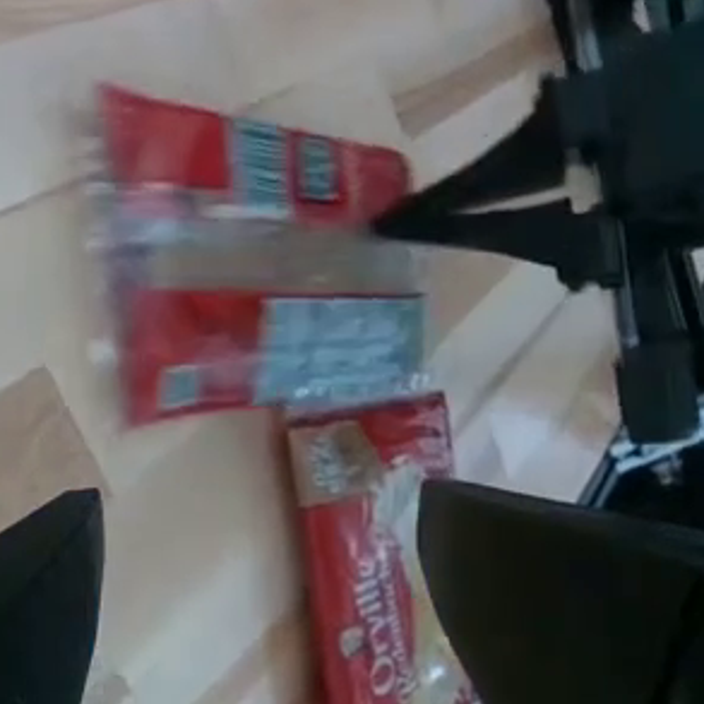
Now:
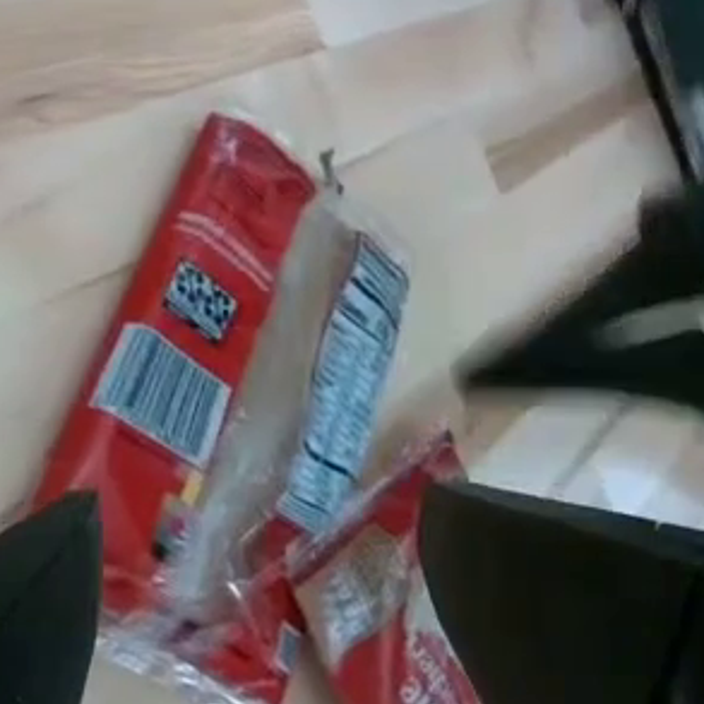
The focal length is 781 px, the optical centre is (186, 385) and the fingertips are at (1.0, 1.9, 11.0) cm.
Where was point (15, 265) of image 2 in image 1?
out of view
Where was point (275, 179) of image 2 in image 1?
[183, 137]
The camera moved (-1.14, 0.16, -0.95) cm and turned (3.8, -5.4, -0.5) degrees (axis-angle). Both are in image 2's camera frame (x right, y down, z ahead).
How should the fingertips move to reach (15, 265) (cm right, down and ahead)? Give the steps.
In image 1: out of view, so can't triangulate
Depth by eye ≈ 22.9 cm
Right of the camera = (x − centre x) × depth ÷ focal length = (15 − 186) × 22.9 ÷ 781 = -5.0 cm
Down from the camera = (y − centre y) × depth ÷ focal length = (265 − 385) × 22.9 ÷ 781 = -3.5 cm
Offset = (right, down, depth) − fingertips = (-5.0, -3.5, 22.9) − (1.0, 1.9, 11.0) = (-6.0, -5.4, 11.9) cm
Between the fingers? no
